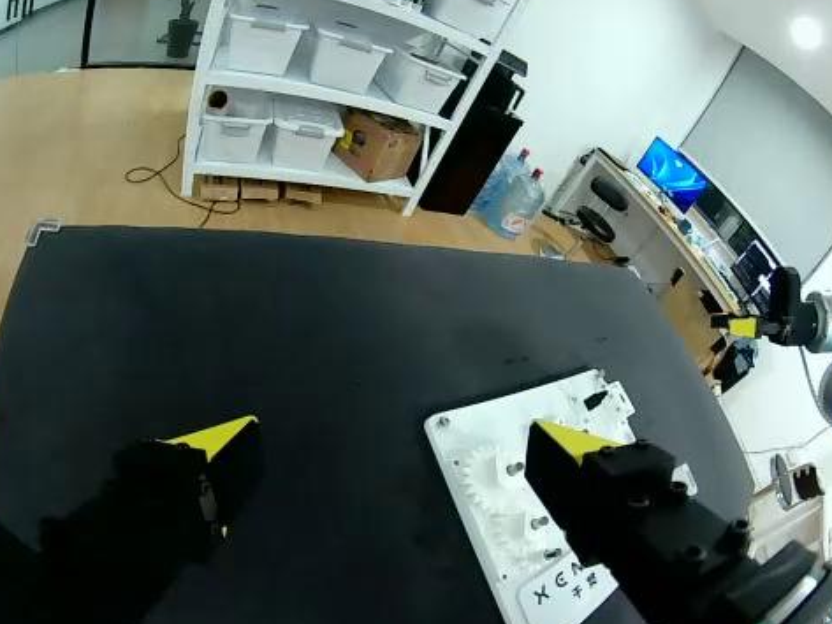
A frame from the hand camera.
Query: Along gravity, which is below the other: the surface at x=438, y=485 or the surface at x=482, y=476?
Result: It's the surface at x=438, y=485.
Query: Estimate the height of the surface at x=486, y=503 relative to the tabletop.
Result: Its height is 1.7 centimetres.
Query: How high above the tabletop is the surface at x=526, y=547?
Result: Its height is 2.6 centimetres.
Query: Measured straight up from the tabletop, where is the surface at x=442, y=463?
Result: It's 0.0 centimetres up.
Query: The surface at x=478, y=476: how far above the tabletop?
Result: It's 2.1 centimetres up.
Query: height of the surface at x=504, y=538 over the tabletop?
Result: It's 1.6 centimetres up.
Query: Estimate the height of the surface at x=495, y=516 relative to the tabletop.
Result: It's 1.5 centimetres up.
